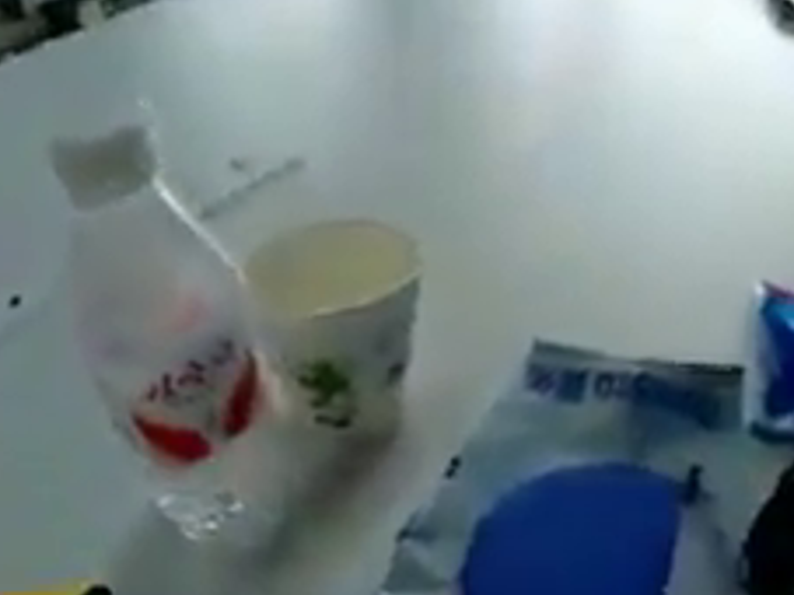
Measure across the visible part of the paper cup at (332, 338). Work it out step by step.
True size ≈ 8.9 cm
Edge pixels: (332, 222), (332, 428)
Apparent size = 428 - 222 = 206 px
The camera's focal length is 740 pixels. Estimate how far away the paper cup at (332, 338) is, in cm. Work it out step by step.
Depth = focal length × true size / apparent size = 740 × 8.9 / 206 = 32.0 cm
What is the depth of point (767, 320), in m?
0.333
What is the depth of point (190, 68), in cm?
72.8
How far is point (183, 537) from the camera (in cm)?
28.0
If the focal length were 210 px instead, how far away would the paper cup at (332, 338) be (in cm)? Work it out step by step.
Depth = focal length × true size / apparent size = 210 × 8.9 / 206 = 9.1 cm
